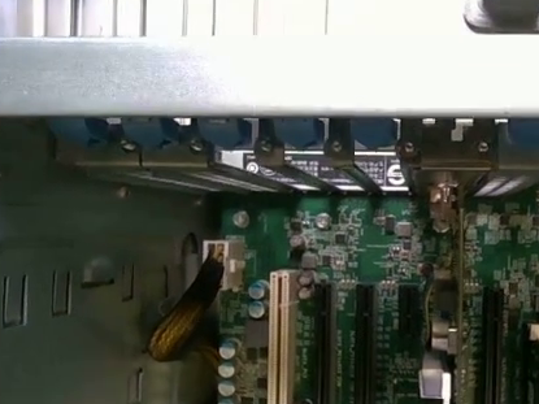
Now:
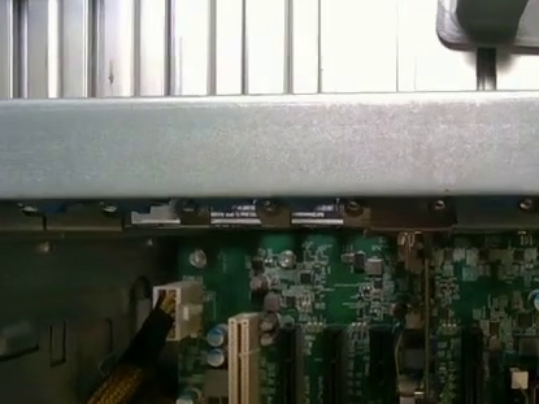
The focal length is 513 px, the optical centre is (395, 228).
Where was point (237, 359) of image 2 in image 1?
[277, 309]
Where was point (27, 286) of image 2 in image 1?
[107, 225]
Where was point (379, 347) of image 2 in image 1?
[407, 303]
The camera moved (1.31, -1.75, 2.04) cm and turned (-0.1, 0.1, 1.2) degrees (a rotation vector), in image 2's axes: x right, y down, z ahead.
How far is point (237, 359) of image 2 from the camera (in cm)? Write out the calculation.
Match in image 1: (277, 309)
Lens distortion: small
Corrected for the turn = (277, 309) rotated by (0.1, -0.1, -1.2) degrees = (278, 311)
Shift in y = 311 - 359 = -48 px
Pixels from centre = 311 - 228 = 83 px
Depth = (focal length × move down - pixels from centre × move ahead) / shift = (513 × (-1.75) - 83 × 2.04) / (-48) = (-897.75 - 169.32) / (-48) = -1067.07 / (-48) = 22.2 cm
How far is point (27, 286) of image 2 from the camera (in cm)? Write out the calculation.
Match in image 1: (107, 225)
Lens distortion: small
Corrected for the turn = (107, 225) rotated by (0.1, -0.1, -1.2) degrees = (106, 230)
Shift in x = 106 - 27 = 79 px
Pixels from centre = 106 - 395 = -289 px
Depth = (focal length × move right - pixels from centre × move ahead) / shift = (513 × 1.31 - (-289) × 2.04) / 79 = (672.03 - (-589.56)) / 79 = 1261.59 / 79 = 16.0 cm
